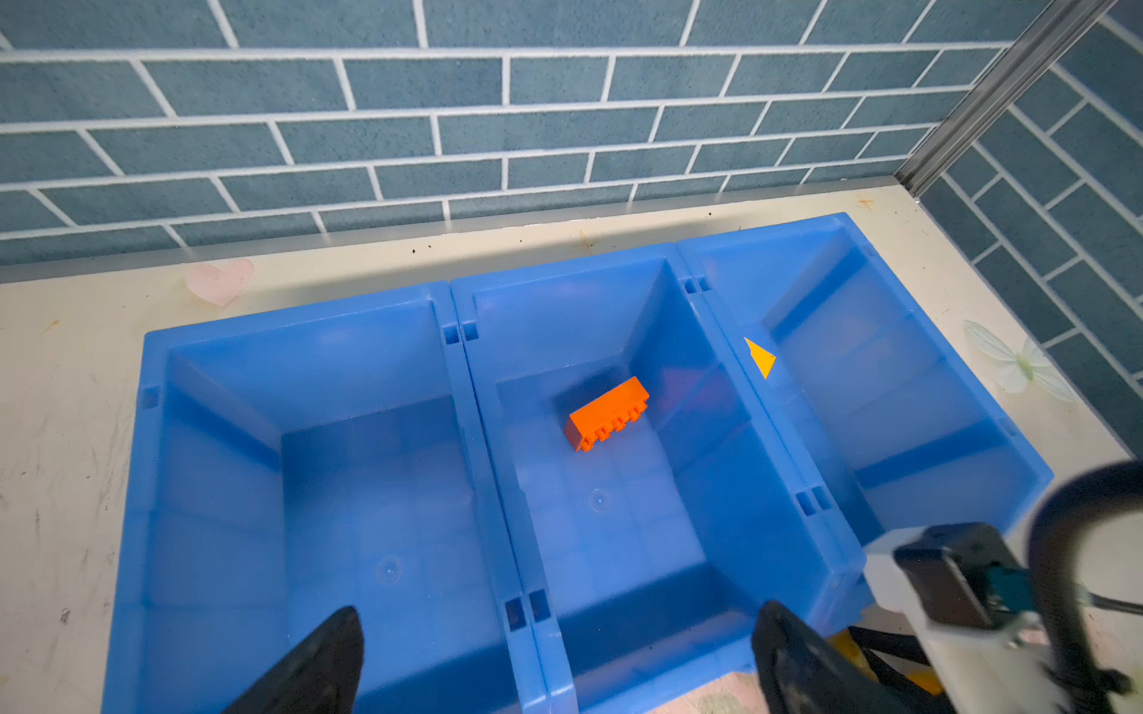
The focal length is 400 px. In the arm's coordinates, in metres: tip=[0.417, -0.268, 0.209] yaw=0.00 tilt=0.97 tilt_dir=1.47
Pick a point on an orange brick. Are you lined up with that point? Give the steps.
Orange brick: pixel (605, 415)
Spot straight below the gripper: (530, 611)
Error right in the image ≈ 0.058 m
Error up in the image ≈ 0.120 m
Image right, in the arm's axes = (cos(yaw), sin(yaw)) = (cos(0.00), sin(0.00)) = (1.000, 0.000)
Image up, in the arm's axes = (-sin(yaw), cos(yaw)) = (0.000, 1.000)
Move = error right × image right + error up × image up = 0.058 × (1.000, 0.000) + 0.120 × (0.000, 1.000) = (0.058, 0.120) m
Target = tip + move = (0.417, -0.268) + (0.058, 0.120) = (0.475, -0.148) m
Distance to move = √(0.058² + 0.120²) = 0.133 m
Lined up (within 0.02 m)? 0.133 ≥ 0.02, so no
